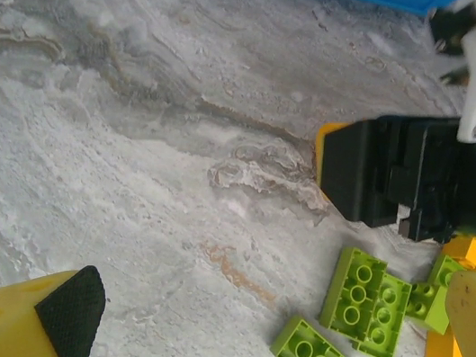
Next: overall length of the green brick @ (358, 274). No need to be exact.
62 millimeters
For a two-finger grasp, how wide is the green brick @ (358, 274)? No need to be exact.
36 millimeters
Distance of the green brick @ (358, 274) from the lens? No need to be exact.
284 millimeters
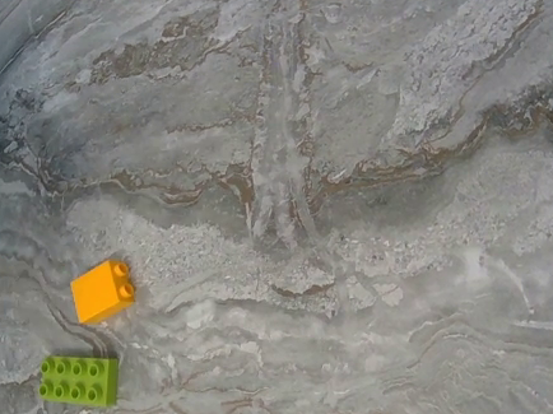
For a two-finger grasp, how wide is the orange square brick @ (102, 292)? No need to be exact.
43 millimeters
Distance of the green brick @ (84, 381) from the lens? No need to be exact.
341 millimeters
